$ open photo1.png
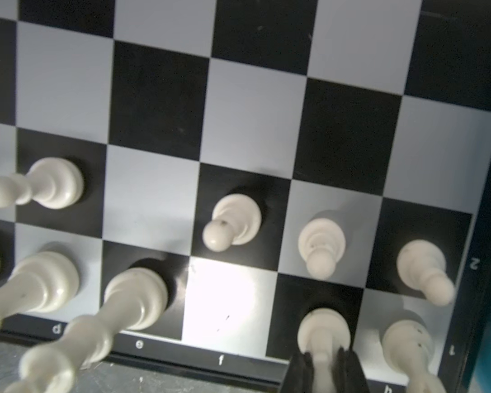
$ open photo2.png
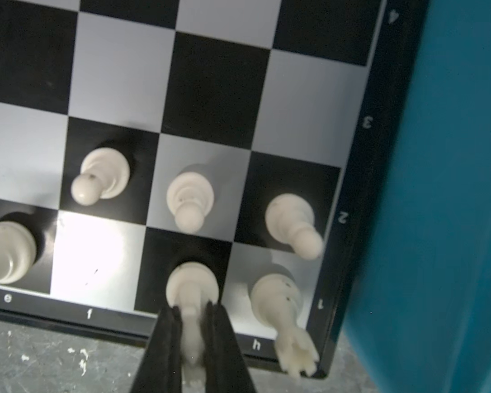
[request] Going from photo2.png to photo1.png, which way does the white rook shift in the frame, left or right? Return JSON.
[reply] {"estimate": "right"}
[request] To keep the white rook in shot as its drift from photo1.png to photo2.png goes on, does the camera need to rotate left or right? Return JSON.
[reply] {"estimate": "left"}
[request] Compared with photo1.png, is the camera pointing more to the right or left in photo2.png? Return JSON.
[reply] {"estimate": "right"}
